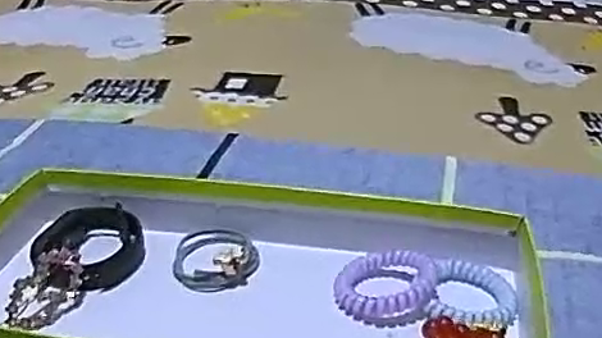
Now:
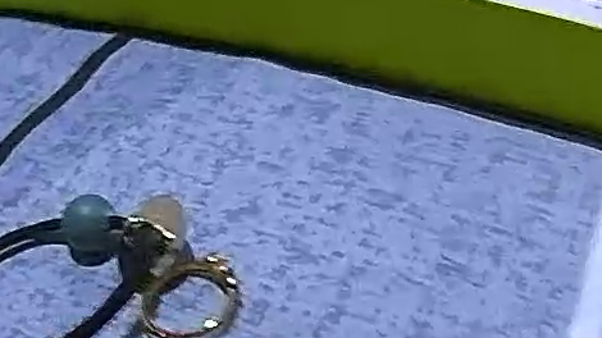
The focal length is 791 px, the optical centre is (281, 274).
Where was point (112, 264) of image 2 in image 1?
out of view
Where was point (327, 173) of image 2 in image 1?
out of view
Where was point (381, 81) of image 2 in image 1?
out of view
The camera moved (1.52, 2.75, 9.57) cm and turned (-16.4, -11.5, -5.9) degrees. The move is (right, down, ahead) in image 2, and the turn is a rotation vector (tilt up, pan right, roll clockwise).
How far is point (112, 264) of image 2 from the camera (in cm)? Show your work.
Match in image 1: out of view, so can't triangulate
Depth by eye ≈ 17.6 cm
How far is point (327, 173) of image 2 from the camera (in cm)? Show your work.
Match in image 1: out of view, so can't triangulate
Depth by eye ≈ 19.4 cm
